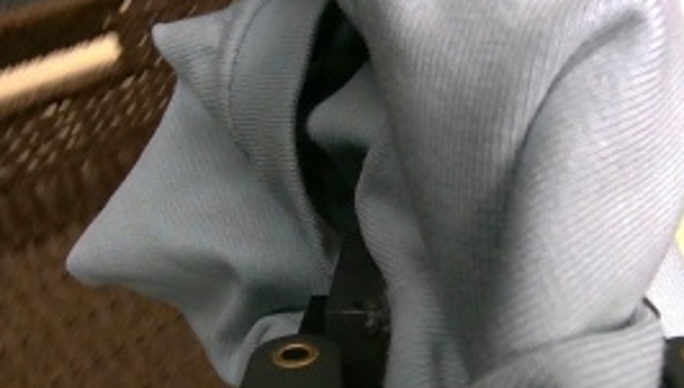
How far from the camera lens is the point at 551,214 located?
0.206 ft

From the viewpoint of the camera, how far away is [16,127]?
306mm

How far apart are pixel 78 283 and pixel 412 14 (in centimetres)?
30.5

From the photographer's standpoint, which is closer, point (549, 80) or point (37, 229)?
point (549, 80)

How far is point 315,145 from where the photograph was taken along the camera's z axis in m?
0.111

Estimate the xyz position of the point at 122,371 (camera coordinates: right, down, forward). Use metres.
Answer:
(-0.115, 0.095, 0.307)

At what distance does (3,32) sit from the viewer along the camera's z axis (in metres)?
0.264

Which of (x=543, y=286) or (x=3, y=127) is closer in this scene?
(x=543, y=286)

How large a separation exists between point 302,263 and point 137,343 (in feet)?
0.749

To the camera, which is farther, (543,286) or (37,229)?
(37,229)

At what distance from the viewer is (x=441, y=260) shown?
0.249 ft

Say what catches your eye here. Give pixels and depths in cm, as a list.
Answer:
- cloth (515, 178): 6.7 cm
- basket weave (11, 309): 31.9 cm

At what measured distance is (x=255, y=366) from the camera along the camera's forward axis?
0.073m

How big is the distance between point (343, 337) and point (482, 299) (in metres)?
0.022

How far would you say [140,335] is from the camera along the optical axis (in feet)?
1.034

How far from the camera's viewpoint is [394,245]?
0.085 metres

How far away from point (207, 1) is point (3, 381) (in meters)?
0.221

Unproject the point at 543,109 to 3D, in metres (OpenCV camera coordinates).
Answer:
(0.024, -0.010, 0.066)
